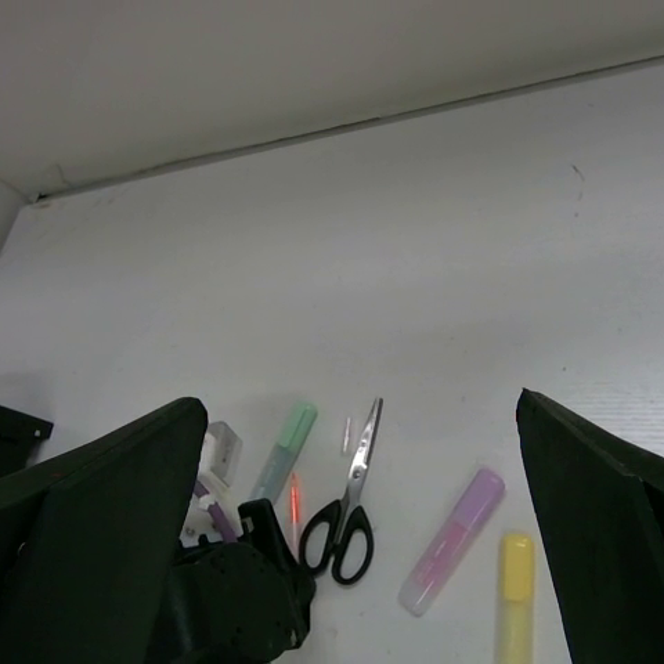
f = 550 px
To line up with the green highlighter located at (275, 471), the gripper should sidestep left.
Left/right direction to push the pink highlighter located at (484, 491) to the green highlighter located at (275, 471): left.
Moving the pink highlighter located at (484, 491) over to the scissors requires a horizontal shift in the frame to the left.
